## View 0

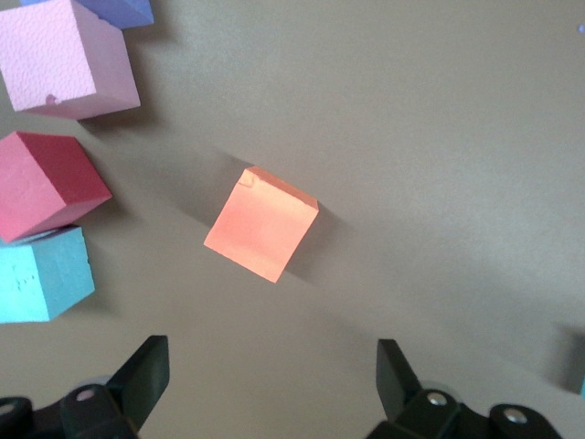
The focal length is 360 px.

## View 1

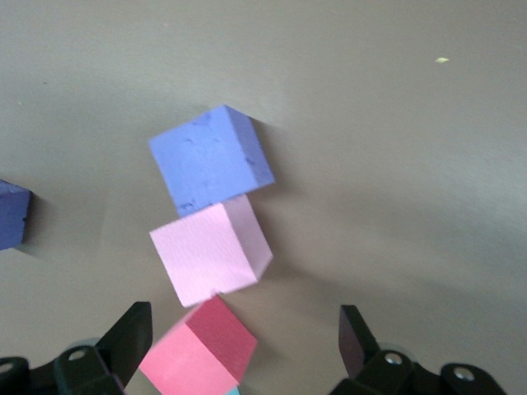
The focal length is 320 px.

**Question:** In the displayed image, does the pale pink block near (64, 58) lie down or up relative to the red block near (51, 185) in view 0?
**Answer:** up

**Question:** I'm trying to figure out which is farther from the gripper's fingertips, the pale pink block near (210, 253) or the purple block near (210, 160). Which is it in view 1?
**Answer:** purple block

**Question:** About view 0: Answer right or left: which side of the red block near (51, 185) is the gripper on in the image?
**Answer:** right

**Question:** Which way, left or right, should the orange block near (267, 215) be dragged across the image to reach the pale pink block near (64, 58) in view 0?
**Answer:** left

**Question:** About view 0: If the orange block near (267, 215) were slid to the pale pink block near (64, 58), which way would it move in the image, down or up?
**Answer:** up

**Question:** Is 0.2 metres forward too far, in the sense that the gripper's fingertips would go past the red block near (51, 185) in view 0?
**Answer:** yes

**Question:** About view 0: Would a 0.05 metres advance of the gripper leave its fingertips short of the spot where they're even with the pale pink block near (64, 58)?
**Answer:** yes

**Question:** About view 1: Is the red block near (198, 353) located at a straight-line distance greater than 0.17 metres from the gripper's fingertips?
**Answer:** no

